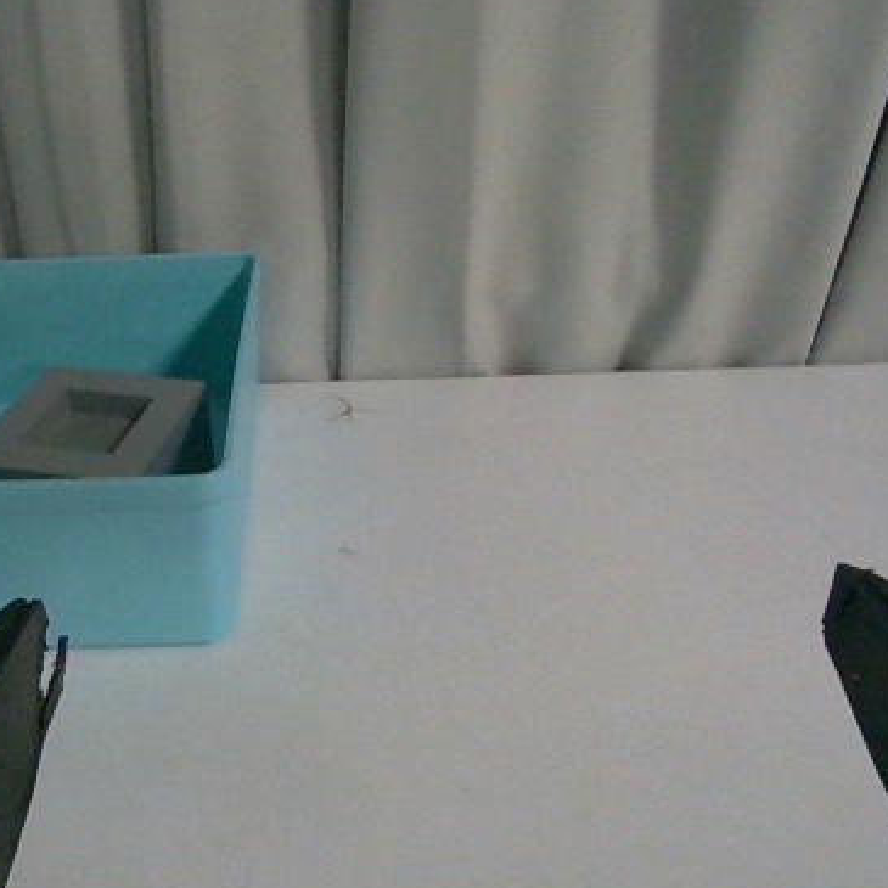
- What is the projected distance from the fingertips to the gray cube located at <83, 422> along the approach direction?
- Close to 0.337 meters.
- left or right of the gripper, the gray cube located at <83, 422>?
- My answer: left.
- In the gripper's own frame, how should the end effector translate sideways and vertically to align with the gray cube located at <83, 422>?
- Shift 0.128 meters to the left and 0.187 meters down.
